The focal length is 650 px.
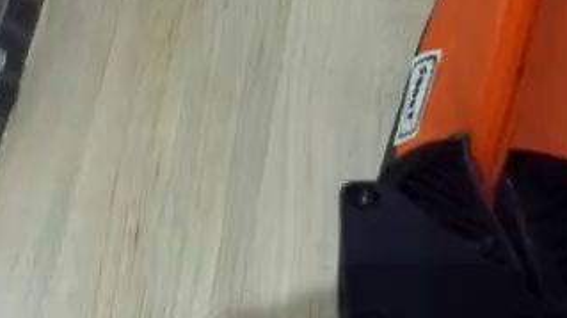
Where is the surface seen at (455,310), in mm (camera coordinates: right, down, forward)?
(31, 27, 114)

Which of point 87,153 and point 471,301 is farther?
point 87,153

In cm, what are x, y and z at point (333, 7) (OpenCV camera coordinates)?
(2.5, -7.5, 31.7)

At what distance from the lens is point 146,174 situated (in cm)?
31.5

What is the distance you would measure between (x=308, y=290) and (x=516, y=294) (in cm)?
17.1

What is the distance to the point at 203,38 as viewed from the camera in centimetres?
32.9

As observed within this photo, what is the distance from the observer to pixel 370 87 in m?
0.301

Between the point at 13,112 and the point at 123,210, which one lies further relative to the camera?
the point at 13,112

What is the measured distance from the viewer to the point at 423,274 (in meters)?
0.123

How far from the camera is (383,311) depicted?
11.5cm

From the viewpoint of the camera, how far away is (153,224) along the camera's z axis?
0.307 metres

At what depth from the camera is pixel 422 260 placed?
4.98 inches

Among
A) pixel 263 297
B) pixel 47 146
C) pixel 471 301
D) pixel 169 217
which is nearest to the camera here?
pixel 471 301

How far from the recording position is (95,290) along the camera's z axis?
30.5cm

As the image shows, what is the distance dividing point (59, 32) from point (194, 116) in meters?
0.095

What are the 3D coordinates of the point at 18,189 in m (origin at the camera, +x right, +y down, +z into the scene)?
(-0.129, 0.014, 0.329)

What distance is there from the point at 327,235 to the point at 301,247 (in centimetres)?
1.3

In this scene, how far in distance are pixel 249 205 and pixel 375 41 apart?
0.321 ft

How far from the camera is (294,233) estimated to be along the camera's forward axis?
29.0 centimetres

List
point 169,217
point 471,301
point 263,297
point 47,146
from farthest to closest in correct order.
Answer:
point 47,146 > point 169,217 > point 263,297 > point 471,301

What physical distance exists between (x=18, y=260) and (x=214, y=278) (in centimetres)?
9.7

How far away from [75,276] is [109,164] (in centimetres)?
5.4
